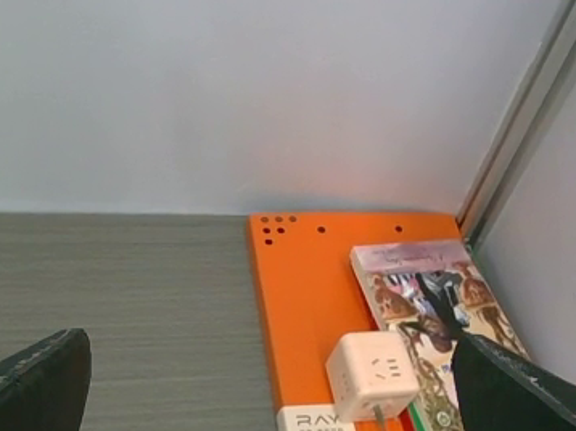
Hey, are your fingertips off to the right of the white cube-shaped plug adapter?
[A] Yes [B] No
Answer: B
If the gripper were moved 10 cm forward, would its fingertips stop short of the white cube-shaped plug adapter?
[A] No [B] Yes
Answer: B
